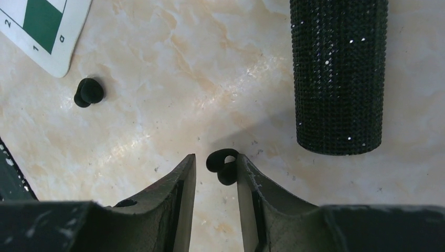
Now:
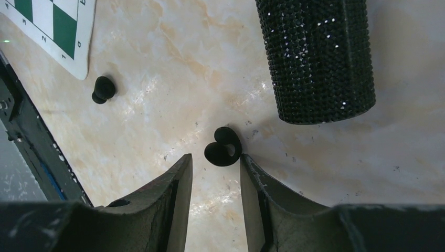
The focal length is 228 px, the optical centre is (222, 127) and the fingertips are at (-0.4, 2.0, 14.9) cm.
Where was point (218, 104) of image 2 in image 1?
[225, 122]
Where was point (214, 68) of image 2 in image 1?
[226, 88]
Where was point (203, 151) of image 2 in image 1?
[203, 164]
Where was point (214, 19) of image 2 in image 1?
[233, 42]
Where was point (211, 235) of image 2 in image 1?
[198, 248]
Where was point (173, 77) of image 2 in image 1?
[179, 90]
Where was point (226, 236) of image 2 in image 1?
[215, 248]
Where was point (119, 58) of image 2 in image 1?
[114, 61]
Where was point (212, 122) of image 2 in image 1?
[216, 138]
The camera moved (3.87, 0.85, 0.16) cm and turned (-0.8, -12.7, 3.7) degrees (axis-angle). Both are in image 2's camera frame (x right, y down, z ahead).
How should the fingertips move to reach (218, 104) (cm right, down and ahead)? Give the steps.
Match in image 1: (225, 122)
Lens distortion: small
With the camera's turn undone = (225, 122) rotated by (0.8, 12.7, -3.7) degrees = (276, 117)
Disparity in x = 276 − 218 = 58 px
Pixels from centre = 276 − 222 = 54 px
Depth = (focal length × move right − pixels from centre × move ahead) ÷ disparity = (228 × 3.87 − 54 × 0.16) ÷ 58 = (882.36 − 8.64) ÷ 58 = 873.72 ÷ 58 = 15.1 cm
Right of the camera = (x − centre x) × depth ÷ focal length = (218 − 222) × 15.1 ÷ 228 = -0.3 cm
Down from the camera = (y − centre y) × depth ÷ focal length = (104 − 127) × 15.1 ÷ 228 = -1.5 cm
From the fingertips = (right, down, depth) − fingertips = (-0.3, -1.5, 15.1) − (-0.4, 2.0, 14.9) = (0.1, -3.5, 0.2) cm
Between the fingers? no
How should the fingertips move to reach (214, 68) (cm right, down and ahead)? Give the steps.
Match in image 1: (226, 88)
Lens distortion: small
With the camera's turn undone = (226, 88) rotated by (0.8, 12.7, -3.7) degrees = (275, 82)
Disparity in x = 275 − 214 = 61 px
Pixels from centre = 275 − 222 = 53 px
Depth = (focal length × move right − pixels from centre × move ahead) ÷ disparity = (228 × 3.87 − 53 × 0.16) ÷ 61 = (882.36 − 8.48) ÷ 61 = 873.88 ÷ 61 = 14.3 cm
Right of the camera = (x − centre x) × depth ÷ focal length = (214 − 222) × 14.3 ÷ 228 = -0.5 cm
Down from the camera = (y − centre y) × depth ÷ focal length = (68 − 127) × 14.3 ÷ 228 = -3.7 cm
From the fingertips = (right, down, depth) − fingertips = (-0.5, -3.7, 14.3) − (-0.4, 2.0, 14.9) = (-0.1, -5.7, -0.6) cm
Between the fingers? no
